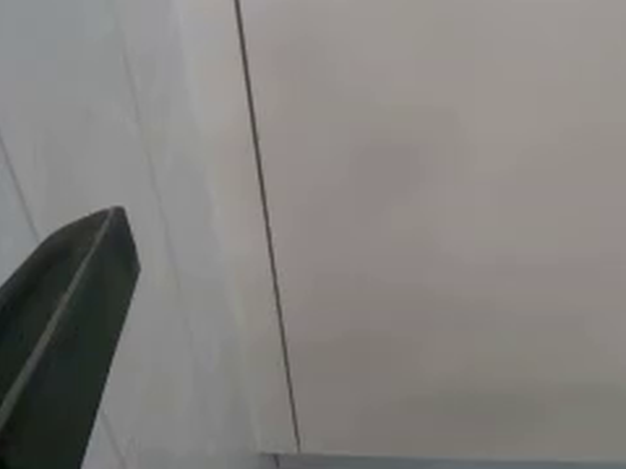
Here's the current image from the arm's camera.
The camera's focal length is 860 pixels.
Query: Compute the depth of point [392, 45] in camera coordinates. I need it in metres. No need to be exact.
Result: I'd estimate 0.56 m.
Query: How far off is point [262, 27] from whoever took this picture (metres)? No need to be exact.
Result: Somewhere near 0.56 m.
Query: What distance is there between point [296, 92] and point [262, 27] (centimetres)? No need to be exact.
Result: Close to 5 cm.
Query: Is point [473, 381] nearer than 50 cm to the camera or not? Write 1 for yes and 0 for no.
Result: 0
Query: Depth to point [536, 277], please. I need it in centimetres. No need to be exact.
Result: It's roughly 69 cm from the lens.
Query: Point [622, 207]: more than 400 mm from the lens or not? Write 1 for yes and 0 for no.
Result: 1
